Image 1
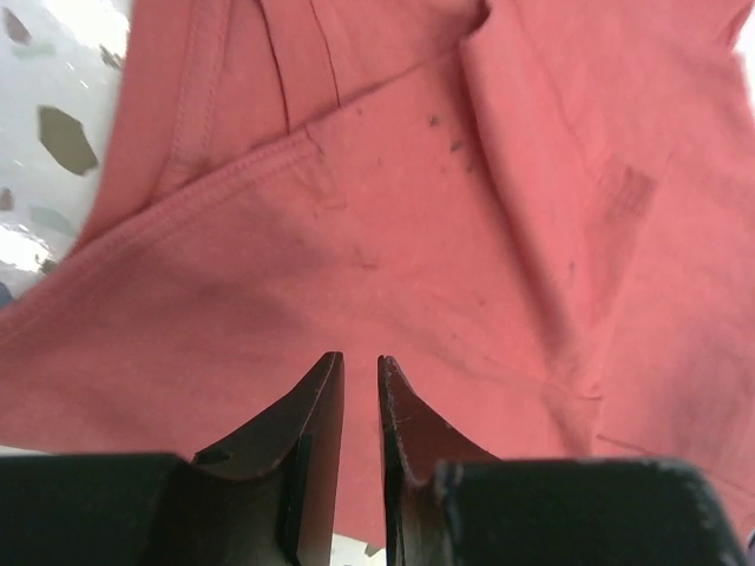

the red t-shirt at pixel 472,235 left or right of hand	Right
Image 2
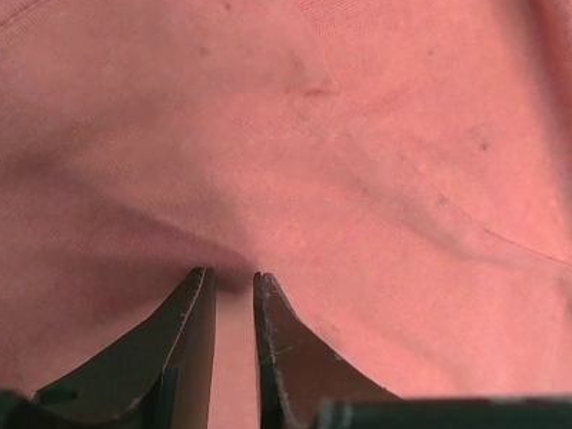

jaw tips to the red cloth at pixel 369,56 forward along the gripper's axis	45 mm
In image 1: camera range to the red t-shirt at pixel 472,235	216 mm
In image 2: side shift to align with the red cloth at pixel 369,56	Right 37 mm
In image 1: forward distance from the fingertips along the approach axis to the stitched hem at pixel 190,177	55 mm
